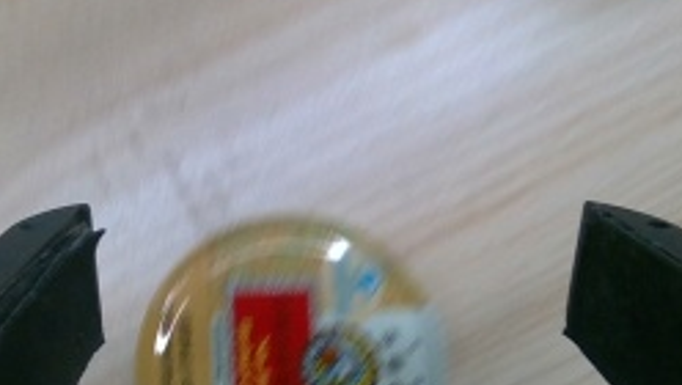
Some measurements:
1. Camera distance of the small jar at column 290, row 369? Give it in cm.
12.9 centimetres
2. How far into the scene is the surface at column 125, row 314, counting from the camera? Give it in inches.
6.0 inches
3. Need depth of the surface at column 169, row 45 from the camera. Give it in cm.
16.4 centimetres
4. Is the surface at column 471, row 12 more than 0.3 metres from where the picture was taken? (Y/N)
N
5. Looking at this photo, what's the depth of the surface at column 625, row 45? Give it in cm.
17.7 centimetres
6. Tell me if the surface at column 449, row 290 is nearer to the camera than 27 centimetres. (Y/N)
Y
